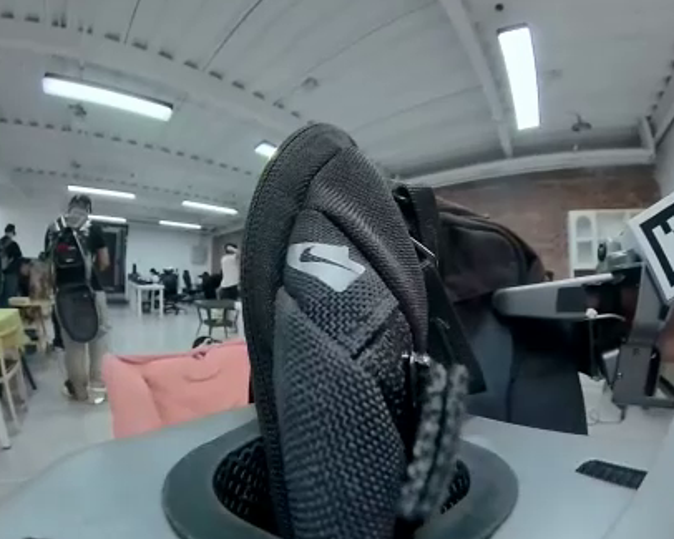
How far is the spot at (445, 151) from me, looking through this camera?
3.34 m.
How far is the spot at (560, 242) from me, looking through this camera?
2.64 m.
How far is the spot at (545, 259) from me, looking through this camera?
2.80 m.
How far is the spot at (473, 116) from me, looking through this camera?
2.46 m.
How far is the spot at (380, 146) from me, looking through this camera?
3.36 m.
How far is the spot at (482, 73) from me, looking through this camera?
1.58 m.
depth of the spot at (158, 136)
2.84 m.
